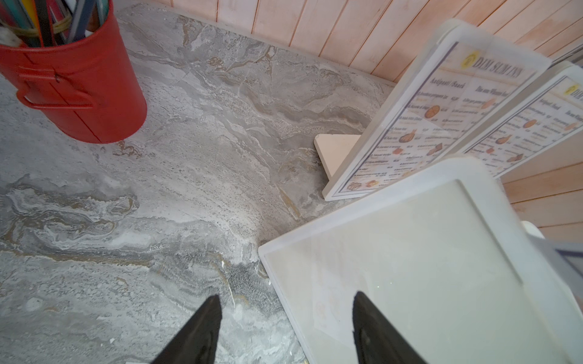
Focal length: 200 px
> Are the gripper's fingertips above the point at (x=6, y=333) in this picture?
Yes.
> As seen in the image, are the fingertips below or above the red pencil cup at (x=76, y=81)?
Below.
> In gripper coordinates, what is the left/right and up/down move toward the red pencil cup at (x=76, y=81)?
16 cm left / 8 cm up.
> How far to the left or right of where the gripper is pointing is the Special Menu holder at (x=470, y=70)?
16 cm right.
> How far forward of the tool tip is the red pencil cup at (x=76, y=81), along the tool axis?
Roughly 12 cm.
